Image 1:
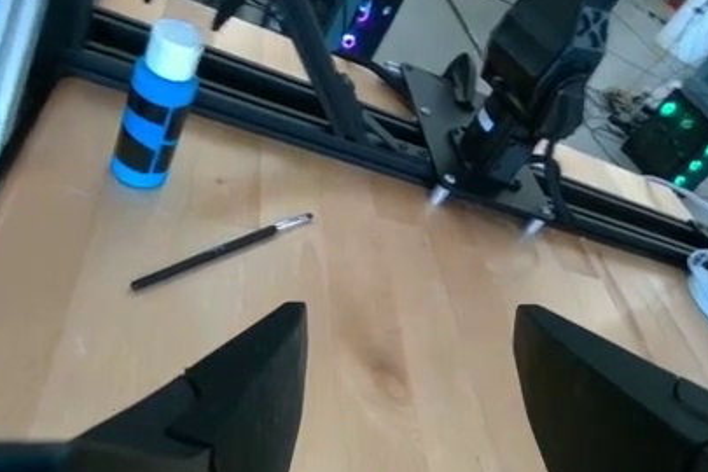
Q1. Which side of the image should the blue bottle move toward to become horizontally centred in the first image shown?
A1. right

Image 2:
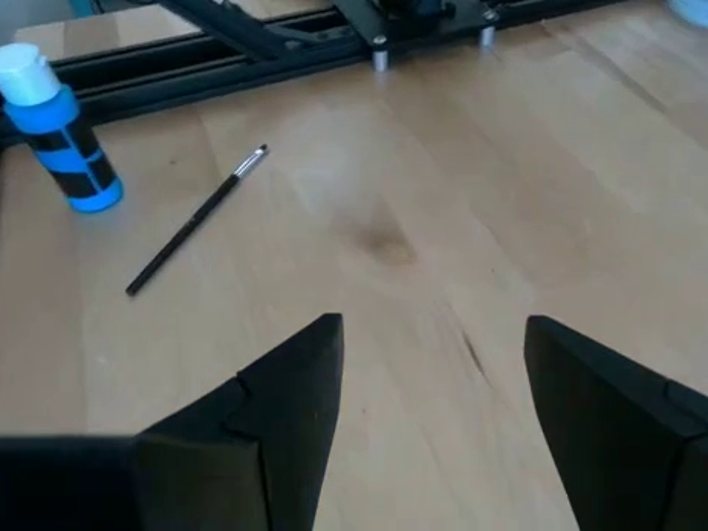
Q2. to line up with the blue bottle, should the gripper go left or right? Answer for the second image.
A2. left

